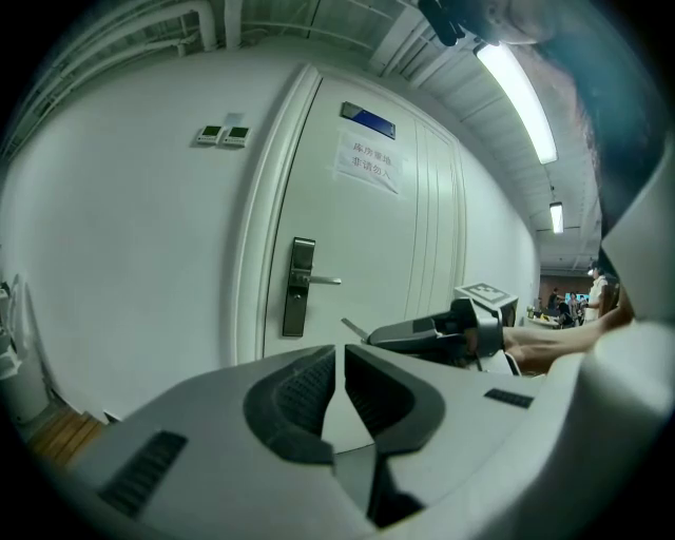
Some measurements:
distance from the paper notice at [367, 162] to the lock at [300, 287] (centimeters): 57.5
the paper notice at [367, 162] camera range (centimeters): 59.5
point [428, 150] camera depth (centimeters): 73.8
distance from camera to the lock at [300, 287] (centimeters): 51.4
